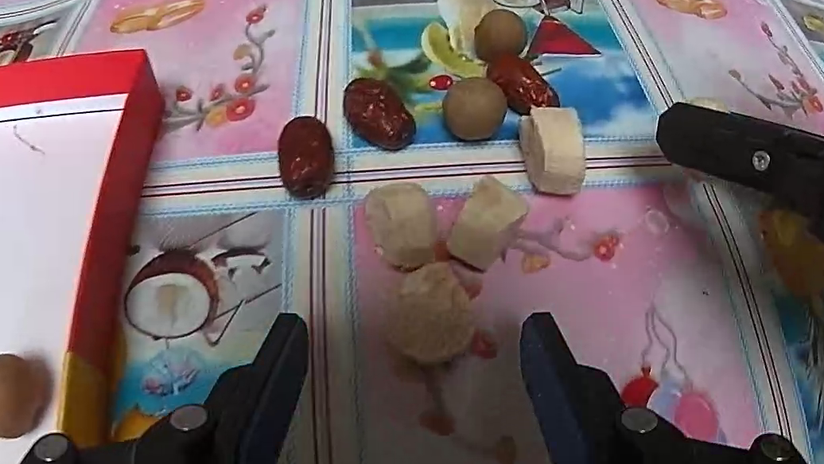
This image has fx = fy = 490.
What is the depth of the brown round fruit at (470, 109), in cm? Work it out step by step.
True size ≈ 2.1 cm
Endpoints: (442, 109), (506, 109)
Size in pixels = 506 − 442 = 64 px
Depth = focal length × true size ÷ size in pixels = 490 × 2.1 ÷ 64 = 16.1 cm
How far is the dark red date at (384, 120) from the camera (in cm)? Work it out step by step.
True size ≈ 2.9 cm
Endpoints: (348, 84), (408, 144)
Size in pixels = √((408 − 348)² + (144 − 84)²) = 85 px
Depth = focal length × true size ÷ size in pixels = 490 × 2.9 ÷ 85 = 16.7 cm
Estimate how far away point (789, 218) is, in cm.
15.8
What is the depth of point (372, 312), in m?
0.138
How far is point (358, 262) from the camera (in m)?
0.146
